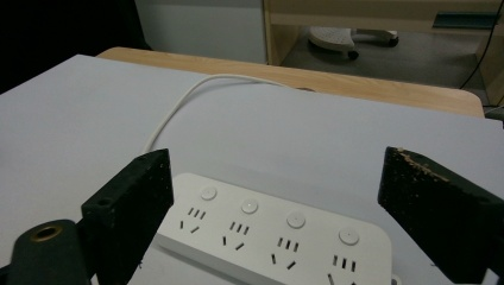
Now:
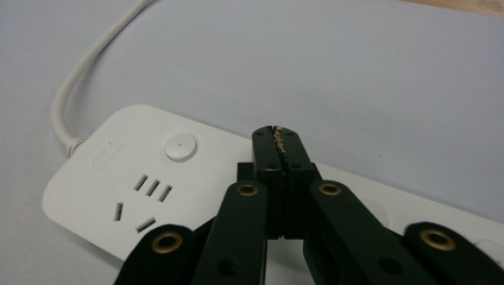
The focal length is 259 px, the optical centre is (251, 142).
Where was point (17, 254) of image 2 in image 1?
hidden
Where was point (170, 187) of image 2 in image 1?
[205, 212]
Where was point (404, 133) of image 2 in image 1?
[331, 180]
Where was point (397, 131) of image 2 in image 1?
[327, 178]
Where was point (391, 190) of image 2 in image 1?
[307, 208]
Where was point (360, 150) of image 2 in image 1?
[306, 190]
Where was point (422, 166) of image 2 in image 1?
[338, 198]
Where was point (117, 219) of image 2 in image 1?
[181, 227]
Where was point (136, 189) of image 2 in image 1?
[188, 214]
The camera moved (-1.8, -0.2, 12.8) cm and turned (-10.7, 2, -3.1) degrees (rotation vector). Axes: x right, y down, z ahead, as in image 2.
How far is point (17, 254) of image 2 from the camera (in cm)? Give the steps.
In image 1: hidden, so can't triangulate
Depth ~ 12.3 cm
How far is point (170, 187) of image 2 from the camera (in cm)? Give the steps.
In image 1: (205, 212)
Lens distortion: small
With the camera's turn undone = (205, 212) rotated by (10.7, -2, 3.1) degrees = (195, 160)
Parallax in y = 160 - 187 = -27 px
Pixels from centre = 160 - 142 = 18 px
Depth = (focal length * move down - pixels from centre * move ahead) / parallax = (259 * (-0.2) - 18 * 12.8) / (-27) = (-51.8 - 230.4) / (-27) = -282.2 / (-27) = 10.5 cm
